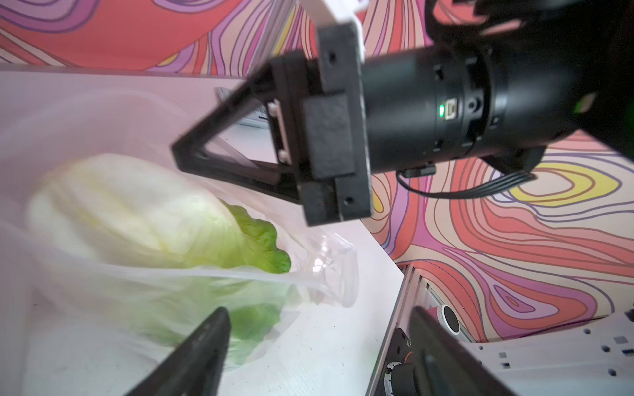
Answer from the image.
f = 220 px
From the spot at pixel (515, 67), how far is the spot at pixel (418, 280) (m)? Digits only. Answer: 0.635
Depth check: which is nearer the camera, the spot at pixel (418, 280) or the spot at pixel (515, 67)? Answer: spot at pixel (515, 67)
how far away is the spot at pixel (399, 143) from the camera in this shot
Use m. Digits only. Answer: 0.102
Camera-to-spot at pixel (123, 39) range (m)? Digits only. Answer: 0.424
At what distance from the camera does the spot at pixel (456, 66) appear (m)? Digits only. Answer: 0.097
